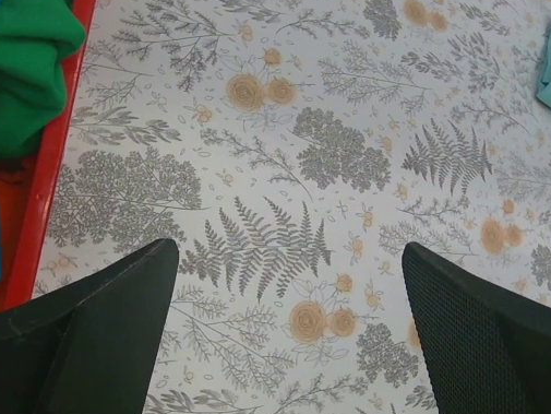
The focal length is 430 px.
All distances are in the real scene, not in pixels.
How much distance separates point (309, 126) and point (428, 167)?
0.549 ft

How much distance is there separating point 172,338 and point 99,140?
0.591 feet

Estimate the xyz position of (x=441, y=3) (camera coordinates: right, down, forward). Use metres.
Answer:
(0.233, -0.284, 0.582)

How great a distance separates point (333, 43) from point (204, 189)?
0.238 metres

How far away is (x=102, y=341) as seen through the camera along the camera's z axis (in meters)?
0.096

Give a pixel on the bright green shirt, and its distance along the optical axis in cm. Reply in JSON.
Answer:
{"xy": [10, 75], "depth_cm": 25.6}

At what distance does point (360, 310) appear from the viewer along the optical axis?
447 millimetres

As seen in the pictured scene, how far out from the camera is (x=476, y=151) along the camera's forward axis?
1.837 ft

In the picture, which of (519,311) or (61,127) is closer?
(519,311)

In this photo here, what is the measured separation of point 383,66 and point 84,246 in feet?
1.282

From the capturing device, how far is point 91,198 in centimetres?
36.1

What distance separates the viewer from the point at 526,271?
1.842ft

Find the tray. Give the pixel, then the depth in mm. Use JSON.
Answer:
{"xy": [50, 162], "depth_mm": 281}

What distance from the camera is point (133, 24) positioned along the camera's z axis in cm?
40.0

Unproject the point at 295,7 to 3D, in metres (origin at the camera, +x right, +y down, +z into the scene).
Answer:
(0.022, -0.226, 0.479)

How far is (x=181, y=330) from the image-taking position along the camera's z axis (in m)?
0.372

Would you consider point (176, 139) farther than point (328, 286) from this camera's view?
No

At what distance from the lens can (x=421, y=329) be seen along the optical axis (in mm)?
126

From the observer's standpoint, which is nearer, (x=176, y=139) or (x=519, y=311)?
(x=519, y=311)
